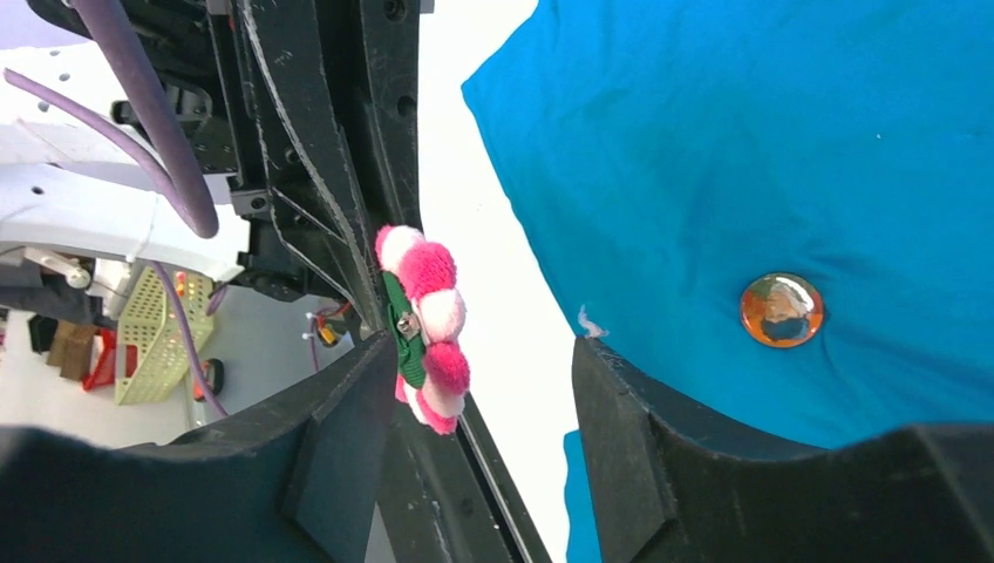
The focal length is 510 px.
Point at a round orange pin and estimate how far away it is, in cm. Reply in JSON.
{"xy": [781, 299], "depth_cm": 29.6}
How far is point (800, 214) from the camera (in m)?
0.300
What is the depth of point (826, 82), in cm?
30.3
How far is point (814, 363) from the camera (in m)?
0.282
